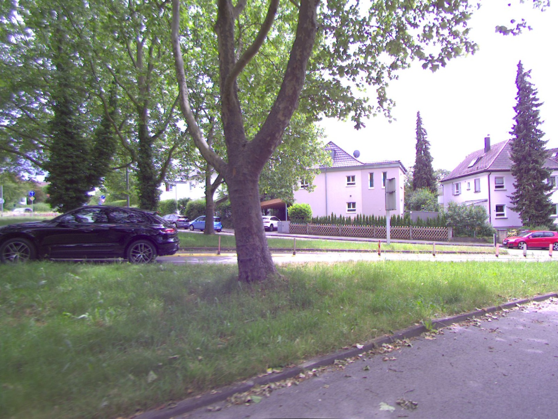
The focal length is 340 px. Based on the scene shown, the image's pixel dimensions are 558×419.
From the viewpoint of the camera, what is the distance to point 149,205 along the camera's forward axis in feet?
62.5

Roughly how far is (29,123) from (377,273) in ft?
84.6

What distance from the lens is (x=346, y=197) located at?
37628 mm

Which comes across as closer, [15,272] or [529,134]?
[15,272]

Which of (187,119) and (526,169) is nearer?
(187,119)

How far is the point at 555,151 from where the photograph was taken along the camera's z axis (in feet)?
152

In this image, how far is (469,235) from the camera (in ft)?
97.8

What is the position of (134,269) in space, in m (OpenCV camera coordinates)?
(-3.04, 1.21, 7.52)

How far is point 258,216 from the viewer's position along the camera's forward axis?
6.24 m

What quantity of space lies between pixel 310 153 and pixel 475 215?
19.6 metres

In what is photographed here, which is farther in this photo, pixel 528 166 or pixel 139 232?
pixel 528 166

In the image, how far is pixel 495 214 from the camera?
34.4 m

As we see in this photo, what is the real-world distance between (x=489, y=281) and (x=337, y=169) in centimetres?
3222

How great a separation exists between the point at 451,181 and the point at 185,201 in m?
33.2

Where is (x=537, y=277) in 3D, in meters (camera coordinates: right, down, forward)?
(5.35, 1.35, 6.73)

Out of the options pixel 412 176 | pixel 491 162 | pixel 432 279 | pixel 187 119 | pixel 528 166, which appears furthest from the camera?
pixel 412 176

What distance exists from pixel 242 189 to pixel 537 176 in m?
35.2

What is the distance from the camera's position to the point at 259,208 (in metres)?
6.19

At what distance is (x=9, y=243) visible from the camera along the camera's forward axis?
9.04 metres

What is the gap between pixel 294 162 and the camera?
2683 cm

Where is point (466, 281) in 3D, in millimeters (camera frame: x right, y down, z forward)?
(3644, 1351, 6407)

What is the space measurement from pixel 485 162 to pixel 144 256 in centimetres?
3585

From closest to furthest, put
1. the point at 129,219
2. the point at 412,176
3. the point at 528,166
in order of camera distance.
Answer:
the point at 129,219 < the point at 528,166 < the point at 412,176
